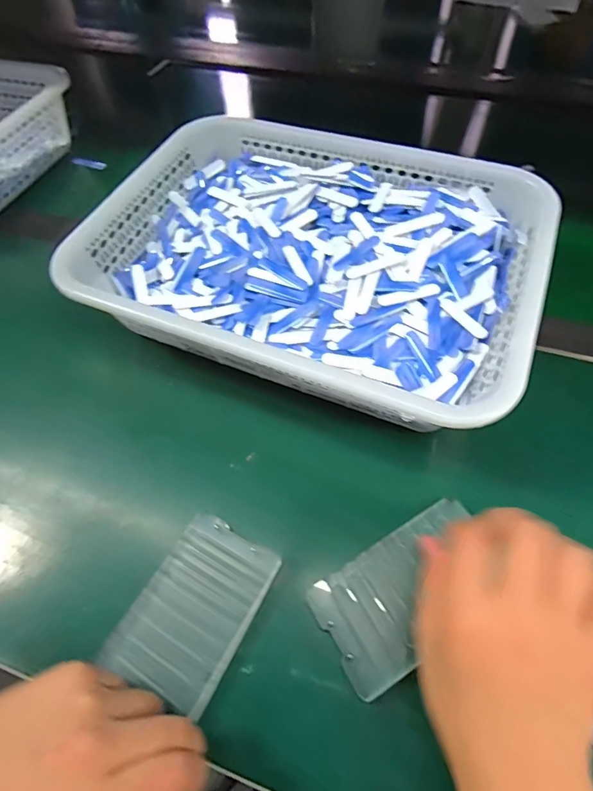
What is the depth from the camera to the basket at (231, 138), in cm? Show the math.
Edges: (54, 249), (537, 343)
True span across the line of sight ≈ 43.9 cm
Span in the image = sqrt((537 - 54)^2 + (343 - 249)^2) = 492 px
Focal length ≈ 430 px
Distance = focal length * true span / span in the image = 430 * 43.9 / 492 = 38.4 cm
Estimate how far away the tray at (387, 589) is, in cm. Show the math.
Edges: (313, 616), (468, 514)
True span across the line of sight ≈ 11.9 cm
Span in the image = sqrt((468 - 313)^2 + (616 - 514)^2) = 186 px
Distance = focal length * true span / span in the image = 430 * 11.9 / 186 = 27.5 cm
